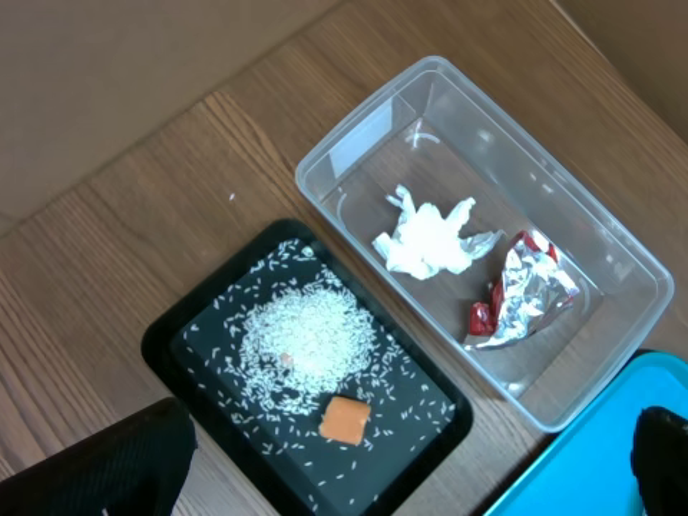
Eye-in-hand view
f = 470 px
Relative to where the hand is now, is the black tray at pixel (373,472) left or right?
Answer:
left
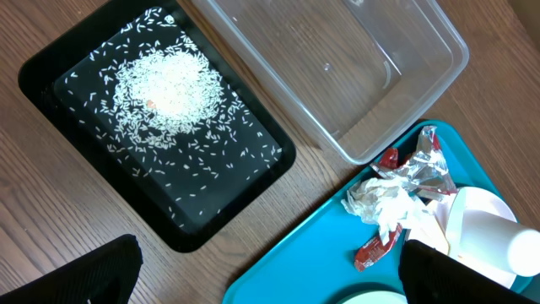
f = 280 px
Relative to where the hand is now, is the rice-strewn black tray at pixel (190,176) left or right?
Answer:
left
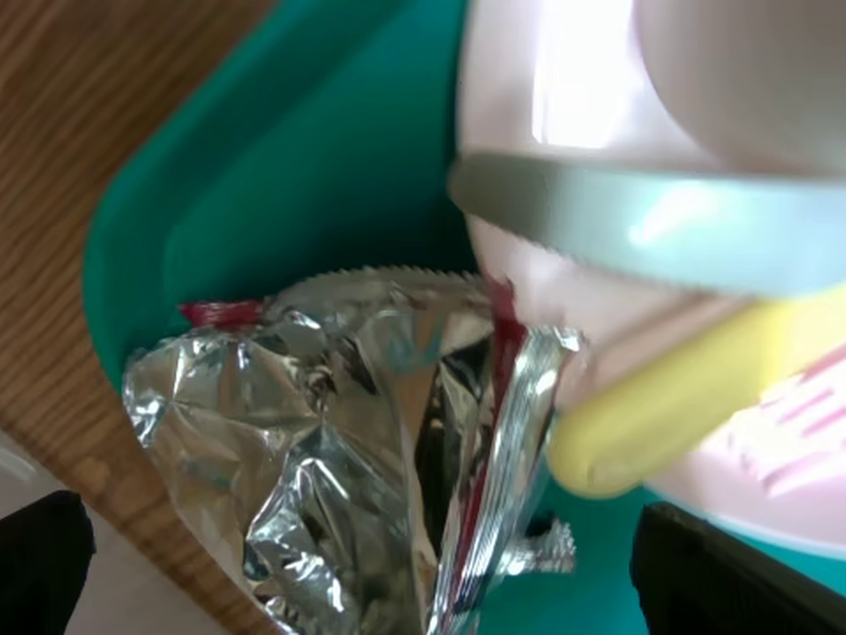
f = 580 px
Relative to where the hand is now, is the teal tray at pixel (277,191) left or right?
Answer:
left
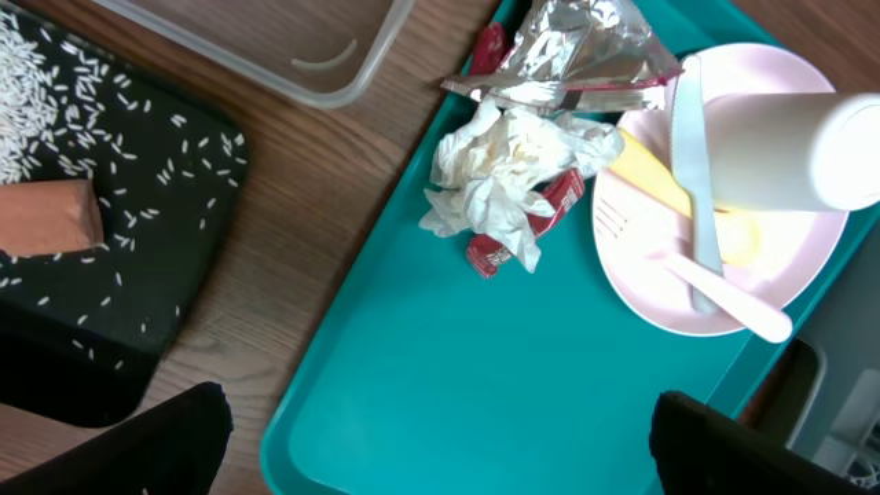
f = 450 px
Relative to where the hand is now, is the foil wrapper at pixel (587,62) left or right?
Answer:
right
